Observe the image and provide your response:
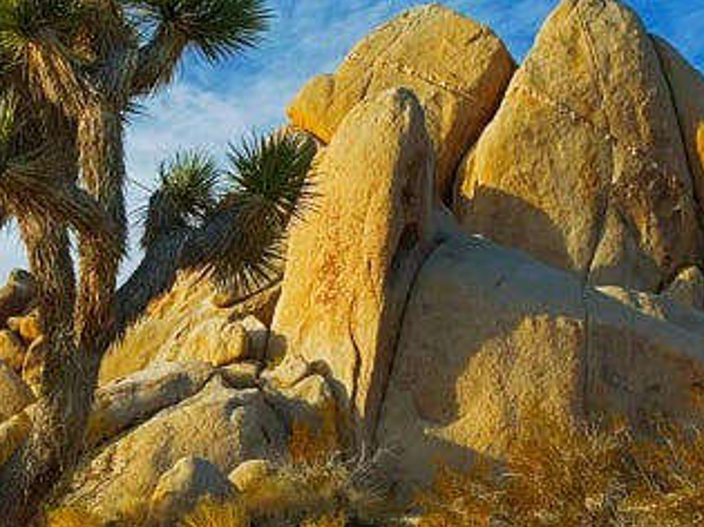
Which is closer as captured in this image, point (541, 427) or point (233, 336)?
point (541, 427)

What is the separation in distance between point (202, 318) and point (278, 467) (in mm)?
8810

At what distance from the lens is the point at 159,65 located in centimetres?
844

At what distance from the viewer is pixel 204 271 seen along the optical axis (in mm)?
8841

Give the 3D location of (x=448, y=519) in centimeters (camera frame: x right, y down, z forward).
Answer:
(106, 284, 1461)

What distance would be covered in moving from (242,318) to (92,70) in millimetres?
18847

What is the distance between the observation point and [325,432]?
21696mm

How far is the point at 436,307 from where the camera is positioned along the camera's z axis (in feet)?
76.9

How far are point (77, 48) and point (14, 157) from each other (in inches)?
55.0

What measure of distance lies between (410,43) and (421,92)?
5.38 ft

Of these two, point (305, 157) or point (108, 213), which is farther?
point (305, 157)

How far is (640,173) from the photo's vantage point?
31675 mm

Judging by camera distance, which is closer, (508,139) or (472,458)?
(472,458)

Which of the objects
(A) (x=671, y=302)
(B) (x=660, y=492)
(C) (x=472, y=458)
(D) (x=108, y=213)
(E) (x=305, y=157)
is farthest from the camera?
(A) (x=671, y=302)

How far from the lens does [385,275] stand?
76.4ft

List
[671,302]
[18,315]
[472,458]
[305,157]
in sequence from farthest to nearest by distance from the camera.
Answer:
[18,315], [671,302], [472,458], [305,157]

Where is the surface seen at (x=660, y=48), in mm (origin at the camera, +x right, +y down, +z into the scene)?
(7592, -5318, 33978)

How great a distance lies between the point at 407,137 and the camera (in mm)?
23938

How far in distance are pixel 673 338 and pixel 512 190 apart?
7.90 meters

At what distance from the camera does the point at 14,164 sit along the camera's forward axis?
676cm

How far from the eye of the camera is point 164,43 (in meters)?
8.59

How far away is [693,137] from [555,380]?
12.8 m

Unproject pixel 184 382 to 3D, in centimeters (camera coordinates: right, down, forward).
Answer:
(-294, 209, 2285)
